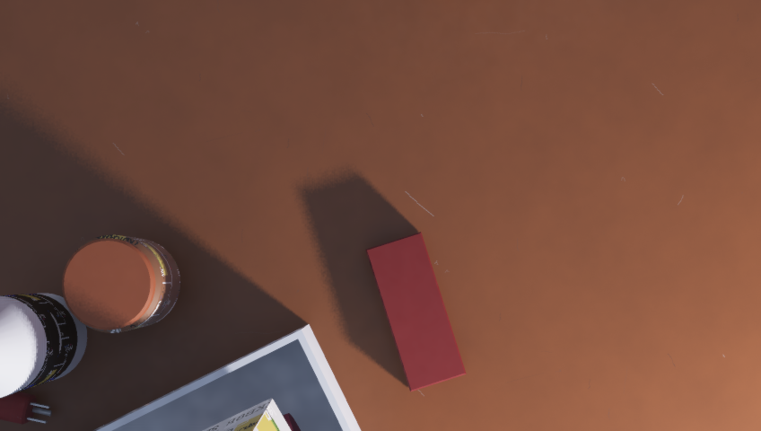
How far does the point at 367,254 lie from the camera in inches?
47.38

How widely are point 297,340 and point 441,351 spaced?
0.126 metres

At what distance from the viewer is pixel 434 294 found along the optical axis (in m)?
1.201

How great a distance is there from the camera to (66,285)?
1.096m

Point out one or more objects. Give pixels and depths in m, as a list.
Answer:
- block [415,312]: 1.201 m

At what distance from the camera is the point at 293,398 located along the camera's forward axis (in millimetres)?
1226

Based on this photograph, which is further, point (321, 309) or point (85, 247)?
point (321, 309)

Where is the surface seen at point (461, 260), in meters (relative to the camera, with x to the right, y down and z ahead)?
(0.070, 0.039, 1.234)

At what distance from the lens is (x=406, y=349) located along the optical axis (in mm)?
1200

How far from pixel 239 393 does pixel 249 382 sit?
0.013m

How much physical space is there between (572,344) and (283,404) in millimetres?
255

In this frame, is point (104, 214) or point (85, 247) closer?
point (85, 247)

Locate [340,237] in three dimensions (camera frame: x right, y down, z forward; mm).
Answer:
(-35, 19, 1234)

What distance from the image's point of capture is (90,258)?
1097mm

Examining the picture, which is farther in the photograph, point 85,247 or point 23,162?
point 23,162

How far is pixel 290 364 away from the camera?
1.227 meters

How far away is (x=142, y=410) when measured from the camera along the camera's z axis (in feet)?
3.638
